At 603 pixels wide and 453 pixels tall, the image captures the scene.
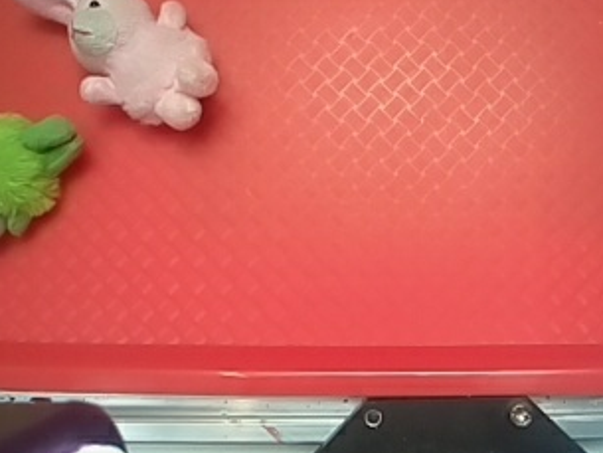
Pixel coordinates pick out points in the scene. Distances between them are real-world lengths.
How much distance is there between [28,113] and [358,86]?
150mm

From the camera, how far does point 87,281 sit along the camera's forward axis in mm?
295

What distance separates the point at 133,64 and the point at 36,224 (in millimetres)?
85

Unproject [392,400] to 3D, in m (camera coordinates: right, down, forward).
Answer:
(0.037, 0.072, 0.268)

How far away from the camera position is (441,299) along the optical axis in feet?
0.92

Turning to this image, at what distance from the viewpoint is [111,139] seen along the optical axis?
29.8cm

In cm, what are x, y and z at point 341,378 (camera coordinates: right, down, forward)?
(1.6, 6.3, 27.0)

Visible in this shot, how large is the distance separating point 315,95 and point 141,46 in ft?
0.25

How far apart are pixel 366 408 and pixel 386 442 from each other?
15 mm

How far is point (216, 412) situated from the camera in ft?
0.95

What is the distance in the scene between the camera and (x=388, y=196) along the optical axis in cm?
28.5

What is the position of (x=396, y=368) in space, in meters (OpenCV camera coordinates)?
(0.039, 0.059, 0.269)

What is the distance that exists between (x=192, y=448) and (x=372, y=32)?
0.20 m

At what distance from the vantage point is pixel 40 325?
29.7 cm

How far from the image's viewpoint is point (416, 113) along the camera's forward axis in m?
0.28

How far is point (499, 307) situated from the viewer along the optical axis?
278mm

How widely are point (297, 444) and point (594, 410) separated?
130 mm

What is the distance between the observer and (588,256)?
0.28 metres
